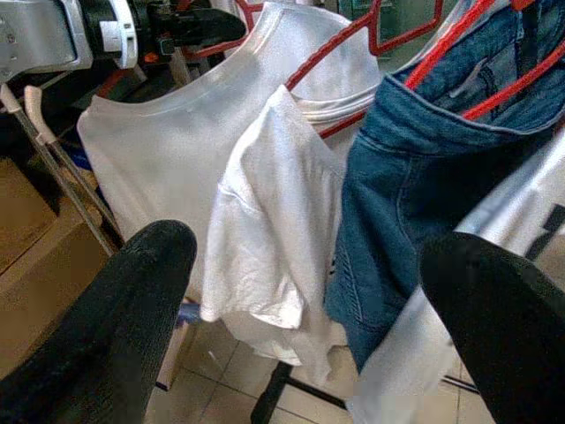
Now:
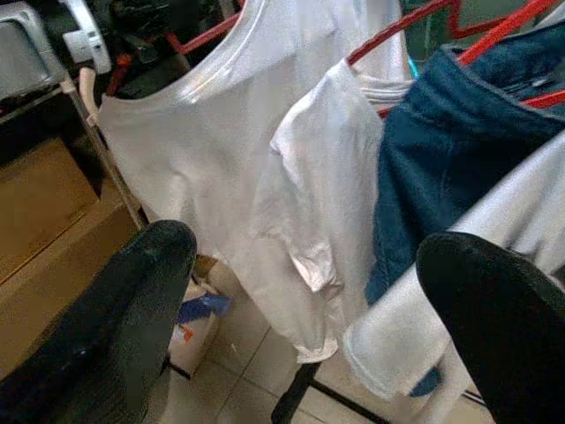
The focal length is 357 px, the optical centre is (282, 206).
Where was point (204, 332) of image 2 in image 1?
[179, 341]
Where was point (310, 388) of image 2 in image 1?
[286, 385]
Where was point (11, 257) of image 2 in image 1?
out of view
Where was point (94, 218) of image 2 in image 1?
[54, 237]
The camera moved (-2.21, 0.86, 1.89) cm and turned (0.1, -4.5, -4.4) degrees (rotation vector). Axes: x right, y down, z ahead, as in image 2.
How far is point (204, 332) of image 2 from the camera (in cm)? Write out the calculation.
Match in image 1: (179, 341)
Lens distortion: small
Corrected for the turn = (179, 341) rotated by (-0.1, 4.5, 4.4) degrees = (199, 332)
Parallax in x = 199 − 204 = -5 px, too small to triangulate
Estimated depth ≈ 103.3 cm
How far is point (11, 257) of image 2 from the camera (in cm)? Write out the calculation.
Match in image 1: out of view, so can't triangulate
Estimated depth ≈ 89.0 cm
